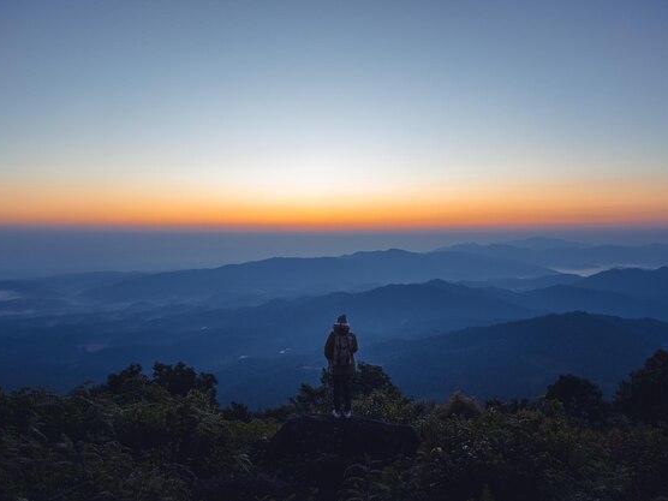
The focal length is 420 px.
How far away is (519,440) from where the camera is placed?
8.16 m

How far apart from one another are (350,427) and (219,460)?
10.2 feet

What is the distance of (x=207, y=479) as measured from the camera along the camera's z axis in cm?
848

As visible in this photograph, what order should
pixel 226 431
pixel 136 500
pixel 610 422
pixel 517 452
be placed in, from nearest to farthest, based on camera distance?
pixel 136 500 < pixel 517 452 < pixel 226 431 < pixel 610 422

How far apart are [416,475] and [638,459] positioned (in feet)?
17.7

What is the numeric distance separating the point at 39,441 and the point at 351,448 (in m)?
6.57

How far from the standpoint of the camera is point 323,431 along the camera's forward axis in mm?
10292

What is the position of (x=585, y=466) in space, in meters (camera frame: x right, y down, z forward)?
(4.90, 4.22, 8.01)

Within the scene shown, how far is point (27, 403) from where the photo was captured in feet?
33.0

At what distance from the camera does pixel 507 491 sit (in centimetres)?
708

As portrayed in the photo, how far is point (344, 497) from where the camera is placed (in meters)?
8.11

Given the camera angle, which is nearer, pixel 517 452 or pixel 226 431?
pixel 517 452

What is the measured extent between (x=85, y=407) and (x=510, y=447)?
995 centimetres

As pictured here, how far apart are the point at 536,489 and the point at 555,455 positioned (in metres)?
1.57

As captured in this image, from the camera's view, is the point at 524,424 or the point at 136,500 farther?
the point at 524,424

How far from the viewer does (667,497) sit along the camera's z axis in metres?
7.14

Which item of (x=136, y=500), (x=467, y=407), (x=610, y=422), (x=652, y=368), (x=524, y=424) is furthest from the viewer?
(x=652, y=368)

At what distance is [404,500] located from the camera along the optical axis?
7.19 meters

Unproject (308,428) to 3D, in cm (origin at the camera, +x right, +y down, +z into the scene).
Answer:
(-63, 443, 1040)

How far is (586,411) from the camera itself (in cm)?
2548

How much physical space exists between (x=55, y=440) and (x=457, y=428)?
8844mm

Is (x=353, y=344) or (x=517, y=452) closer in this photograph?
(x=517, y=452)

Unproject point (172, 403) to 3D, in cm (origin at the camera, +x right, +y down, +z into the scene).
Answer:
(-465, 442, 1218)
